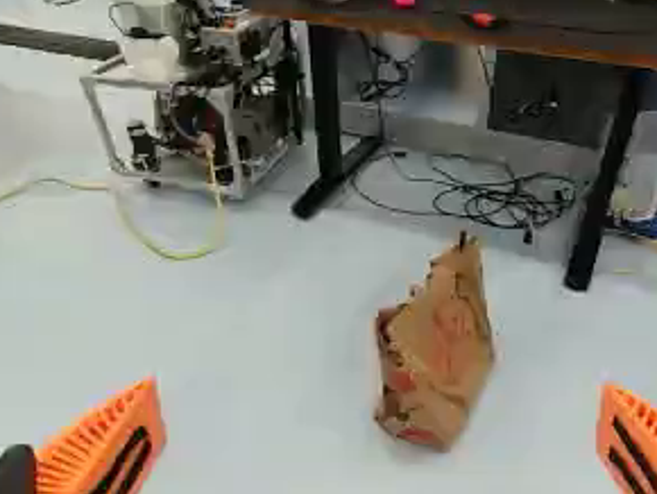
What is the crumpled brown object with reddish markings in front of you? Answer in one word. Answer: Bag
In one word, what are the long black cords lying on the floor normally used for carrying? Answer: Electricity
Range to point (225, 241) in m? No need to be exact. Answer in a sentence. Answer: That's 1.7 m.
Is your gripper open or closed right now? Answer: My gripper is open, with its two orange fingers spread wide apart.
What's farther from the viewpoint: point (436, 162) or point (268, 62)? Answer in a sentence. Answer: It's point (436, 162).
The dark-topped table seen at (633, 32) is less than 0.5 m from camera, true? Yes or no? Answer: no
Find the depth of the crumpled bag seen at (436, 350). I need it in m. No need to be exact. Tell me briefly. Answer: 1.0 m.
